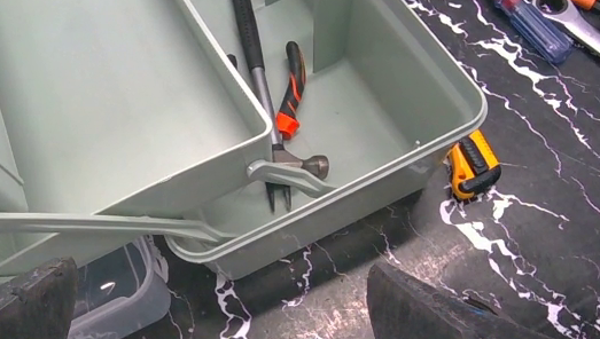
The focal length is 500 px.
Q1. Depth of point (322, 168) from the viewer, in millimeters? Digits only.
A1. 406

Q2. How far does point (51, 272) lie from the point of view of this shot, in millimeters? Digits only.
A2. 121

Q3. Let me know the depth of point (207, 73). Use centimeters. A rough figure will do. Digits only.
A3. 32

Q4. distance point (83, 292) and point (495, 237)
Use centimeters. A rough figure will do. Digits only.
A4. 33

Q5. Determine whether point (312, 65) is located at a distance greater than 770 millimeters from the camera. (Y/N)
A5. N.

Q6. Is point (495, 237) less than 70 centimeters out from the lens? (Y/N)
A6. Y.

